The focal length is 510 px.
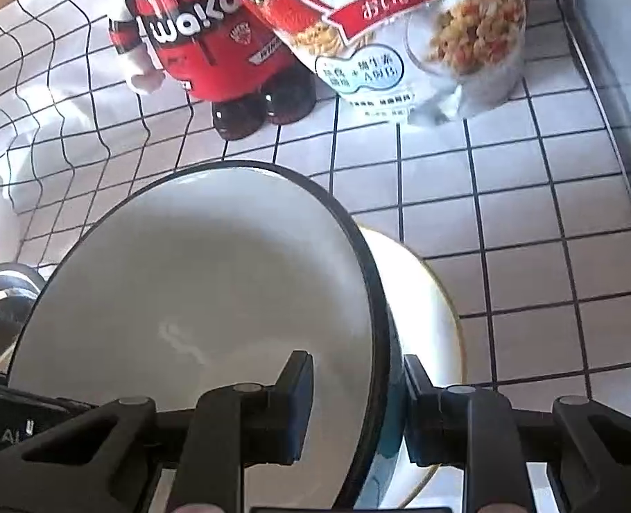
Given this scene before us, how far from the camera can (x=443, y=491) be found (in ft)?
0.72

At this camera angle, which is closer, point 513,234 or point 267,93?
point 513,234

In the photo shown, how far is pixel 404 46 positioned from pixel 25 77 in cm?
39.7

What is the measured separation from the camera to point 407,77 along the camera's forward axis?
29.9 cm

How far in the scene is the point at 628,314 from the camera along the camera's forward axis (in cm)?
22.6

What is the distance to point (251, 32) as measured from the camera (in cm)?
31.5

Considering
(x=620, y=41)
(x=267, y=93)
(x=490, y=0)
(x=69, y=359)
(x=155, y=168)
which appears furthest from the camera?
(x=155, y=168)

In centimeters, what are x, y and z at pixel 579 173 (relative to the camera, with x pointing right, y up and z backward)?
(15.7, 4.9, -27.7)

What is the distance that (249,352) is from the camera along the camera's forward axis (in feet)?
0.52

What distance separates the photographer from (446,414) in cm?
8.9

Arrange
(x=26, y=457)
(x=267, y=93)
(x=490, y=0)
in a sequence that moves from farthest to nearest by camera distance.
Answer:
(x=267, y=93), (x=490, y=0), (x=26, y=457)

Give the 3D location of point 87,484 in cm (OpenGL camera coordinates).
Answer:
(-3.2, -3.1, -6.1)

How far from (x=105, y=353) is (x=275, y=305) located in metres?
0.06

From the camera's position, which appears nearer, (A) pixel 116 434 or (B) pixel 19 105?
(A) pixel 116 434

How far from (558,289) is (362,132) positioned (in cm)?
17.9

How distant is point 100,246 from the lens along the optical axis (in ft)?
0.51

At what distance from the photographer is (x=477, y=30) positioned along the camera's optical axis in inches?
10.95

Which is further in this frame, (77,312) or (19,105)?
(19,105)

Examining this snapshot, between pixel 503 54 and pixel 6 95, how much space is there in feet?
1.58

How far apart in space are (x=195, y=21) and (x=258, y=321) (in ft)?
0.75

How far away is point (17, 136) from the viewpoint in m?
0.49

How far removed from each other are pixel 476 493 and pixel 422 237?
24.4 centimetres

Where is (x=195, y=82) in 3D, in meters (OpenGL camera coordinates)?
(-0.085, 0.120, -0.340)
